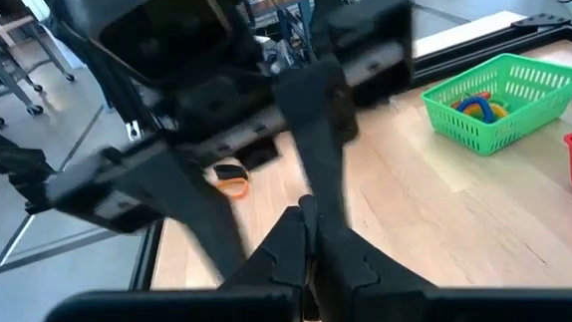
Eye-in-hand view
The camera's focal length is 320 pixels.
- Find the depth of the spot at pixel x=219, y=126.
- I'd say 15.2 cm.
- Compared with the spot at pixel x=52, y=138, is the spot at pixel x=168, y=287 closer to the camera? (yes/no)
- Yes.
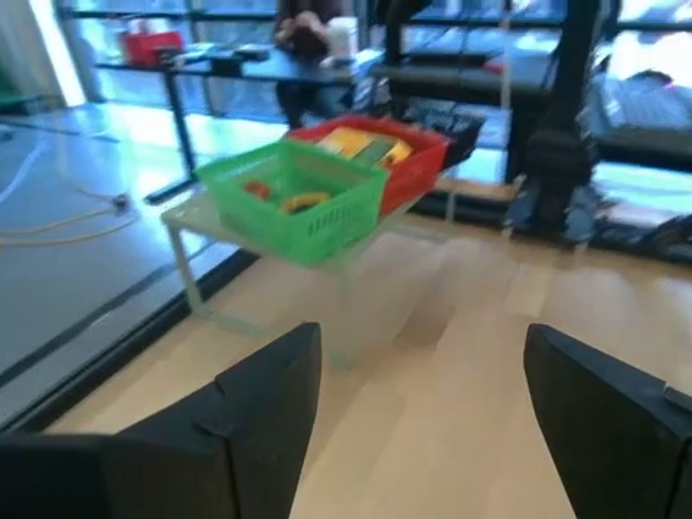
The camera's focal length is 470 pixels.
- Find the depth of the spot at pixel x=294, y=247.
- I'd say 39.0 cm.
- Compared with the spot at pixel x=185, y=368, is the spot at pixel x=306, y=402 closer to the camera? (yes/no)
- Yes.
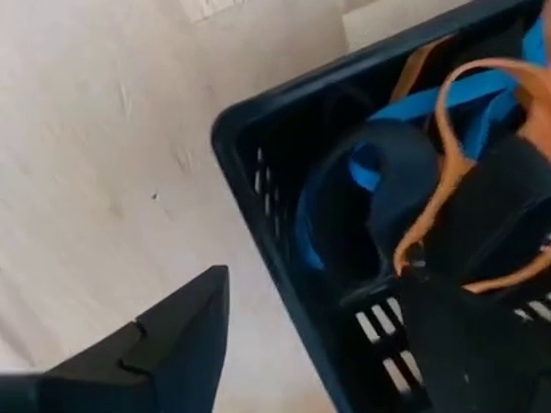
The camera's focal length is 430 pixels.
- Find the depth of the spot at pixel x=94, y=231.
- I'd say 15.0 cm.
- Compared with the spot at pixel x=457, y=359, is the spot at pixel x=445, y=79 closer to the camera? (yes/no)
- No.
